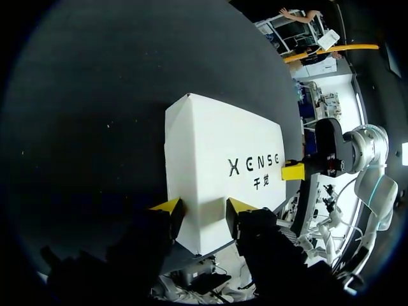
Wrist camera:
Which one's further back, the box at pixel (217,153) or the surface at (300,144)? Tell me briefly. I think the surface at (300,144).
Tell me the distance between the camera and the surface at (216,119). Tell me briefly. 11.6 centimetres or so.
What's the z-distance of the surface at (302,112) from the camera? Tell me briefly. Roughly 335.2 centimetres.
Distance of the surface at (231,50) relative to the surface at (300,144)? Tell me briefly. approx 51.8 centimetres
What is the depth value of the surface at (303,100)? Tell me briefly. It's roughly 334.1 centimetres from the lens.
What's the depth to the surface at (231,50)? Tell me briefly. 20.8 centimetres from the camera.
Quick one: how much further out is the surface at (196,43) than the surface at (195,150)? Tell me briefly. Depth difference is 5.5 centimetres.
